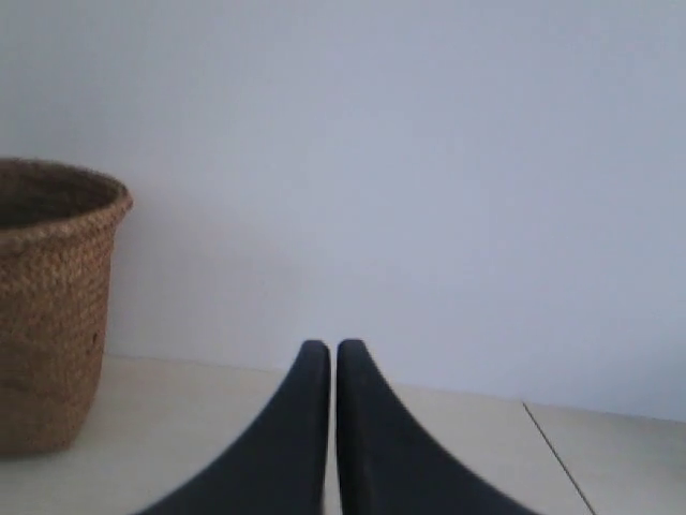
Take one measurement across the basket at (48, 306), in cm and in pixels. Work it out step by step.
Actual size: about 29.7 cm
Edge pixels: (66, 165), (66, 447)
Size in the image = 447 - 165 = 282 px
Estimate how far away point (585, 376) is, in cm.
71.5
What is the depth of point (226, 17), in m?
0.551
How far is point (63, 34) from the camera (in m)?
0.554
